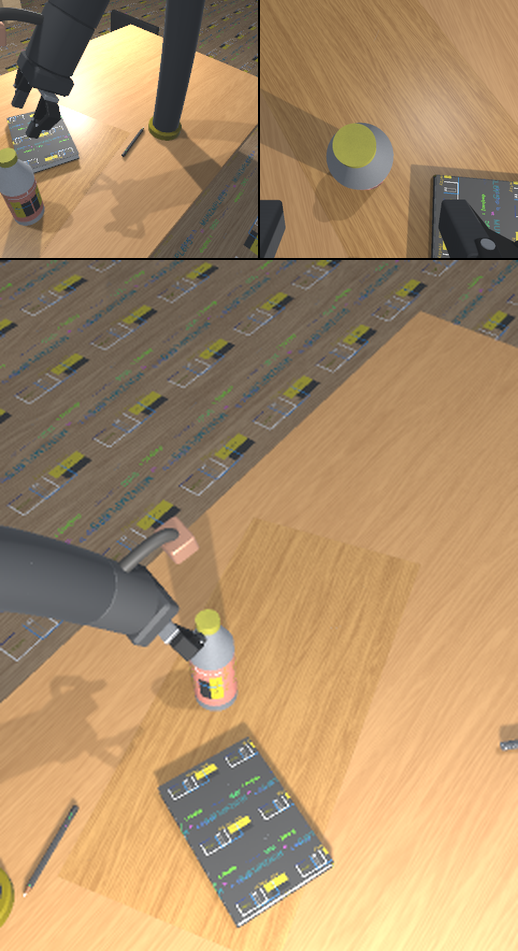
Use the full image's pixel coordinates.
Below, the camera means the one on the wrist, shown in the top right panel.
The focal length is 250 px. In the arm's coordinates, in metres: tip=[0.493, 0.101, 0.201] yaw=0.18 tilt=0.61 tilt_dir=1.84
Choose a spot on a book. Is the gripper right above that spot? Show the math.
Book: pixel (489, 203)
Going straight down, the gripper lands at: (372, 198)
Error right in the picture ~ 0.141 m
Error up in the picture ~ -0.004 m
Picture right, in the arm's axes = (cos(yaw), sin(yaw)) = (cos(0.18), sin(0.18)) = (0.984, 0.179)
Picture up, in the arm's axes = (-sin(yaw), cos(yaw)) = (-0.179, 0.984)
Move = error right * picture right + error up * picture up = 0.141 * (0.984, 0.179) + (-0.004) * (-0.179, 0.984) = (0.139, 0.021) m
Target = tip + move = (0.493, 0.101) + (0.139, 0.021) = (0.632, 0.122) m
Distance to move = sqrt(0.139**2 + 0.021**2) = 0.141 m
Lined up (within 0.02 m)? 0.141 >= 0.02, so no
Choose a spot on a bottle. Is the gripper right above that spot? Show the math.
Bottle: pixel (359, 153)
Going straight down, the gripper lands at: (372, 198)
Error right in the picture ~ -0.005 m
Error up in the picture ~ 0.034 m
Picture right, in the arm's axes = (cos(yaw), sin(yaw)) = (cos(0.18), sin(0.18)) = (0.984, 0.179)
Picture up, in the arm's axes = (-sin(yaw), cos(yaw)) = (-0.179, 0.984)
Move = error right * picture right + error up * picture up = -0.005 * (0.984, 0.179) + 0.034 * (-0.179, 0.984) = (-0.011, 0.033) m
Target = tip + move = (0.493, 0.101) + (-0.011, 0.033) = (0.482, 0.134) m
Distance to move = sqrt((-0.011)**2 + 0.033**2) = 0.035 m
Lined up (within 0.02 m)? 0.035 >= 0.02, so no
